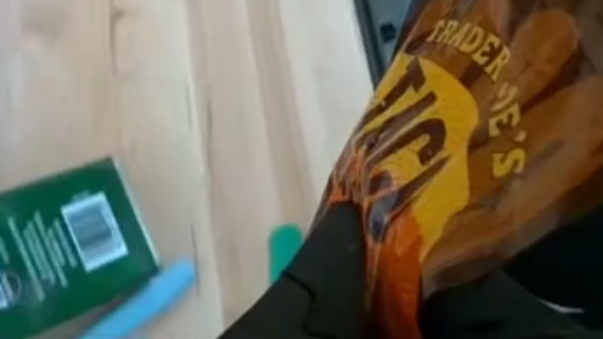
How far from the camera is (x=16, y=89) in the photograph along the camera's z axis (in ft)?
0.890

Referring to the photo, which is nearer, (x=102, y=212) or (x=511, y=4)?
(x=511, y=4)

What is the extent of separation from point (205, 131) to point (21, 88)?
97 mm

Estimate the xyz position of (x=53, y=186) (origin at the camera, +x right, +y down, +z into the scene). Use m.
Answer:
(-0.105, 0.007, 0.242)

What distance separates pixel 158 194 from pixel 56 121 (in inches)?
2.42

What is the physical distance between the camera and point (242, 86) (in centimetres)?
34.6

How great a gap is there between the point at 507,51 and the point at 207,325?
0.248m

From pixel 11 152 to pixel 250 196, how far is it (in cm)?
12.6

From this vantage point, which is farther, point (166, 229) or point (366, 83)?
point (366, 83)

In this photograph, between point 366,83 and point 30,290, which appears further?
point 366,83

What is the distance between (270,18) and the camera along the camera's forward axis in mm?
373

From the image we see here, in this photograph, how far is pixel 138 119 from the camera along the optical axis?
0.303 metres

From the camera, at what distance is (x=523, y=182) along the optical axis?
0.070 m

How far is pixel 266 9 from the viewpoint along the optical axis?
0.374 m

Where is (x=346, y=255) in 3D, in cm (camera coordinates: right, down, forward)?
(0.6, 1.2, 8.1)

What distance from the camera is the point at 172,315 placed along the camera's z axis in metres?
0.285

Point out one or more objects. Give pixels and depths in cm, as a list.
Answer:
- pale blue spoon [137, 303]: 26.4 cm
- green box [28, 249]: 23.0 cm
- orange snack bag [537, 103]: 7.1 cm

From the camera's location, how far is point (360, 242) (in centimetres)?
8.8
